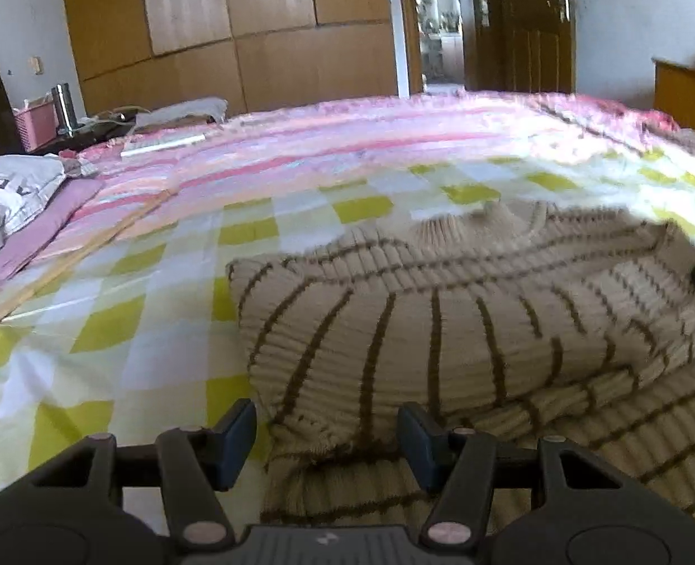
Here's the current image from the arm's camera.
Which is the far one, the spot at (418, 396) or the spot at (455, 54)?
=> the spot at (455, 54)
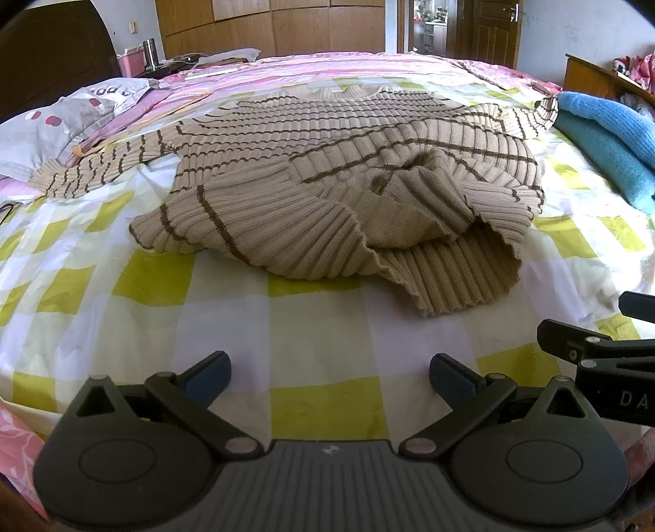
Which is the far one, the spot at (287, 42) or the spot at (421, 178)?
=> the spot at (287, 42)
